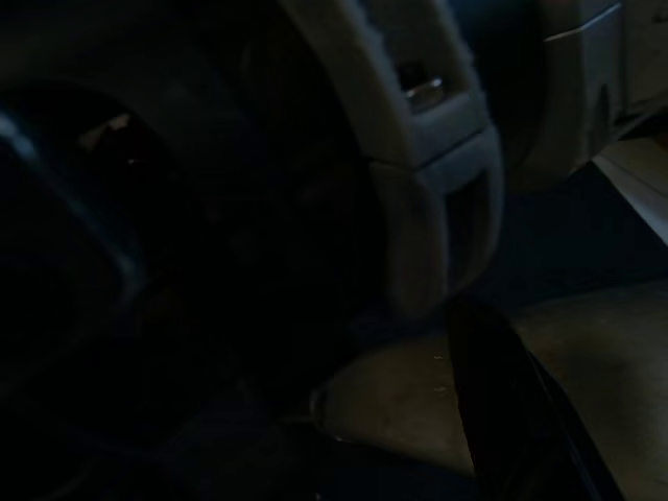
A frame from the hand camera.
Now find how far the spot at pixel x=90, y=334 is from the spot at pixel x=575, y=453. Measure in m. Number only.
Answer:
0.075
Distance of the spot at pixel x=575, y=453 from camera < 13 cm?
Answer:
yes
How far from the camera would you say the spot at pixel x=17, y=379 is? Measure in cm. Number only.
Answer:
4.8
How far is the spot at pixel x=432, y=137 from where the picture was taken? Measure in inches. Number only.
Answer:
2.4
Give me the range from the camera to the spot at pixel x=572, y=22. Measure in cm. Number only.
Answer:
6.9
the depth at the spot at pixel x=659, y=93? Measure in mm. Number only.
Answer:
82
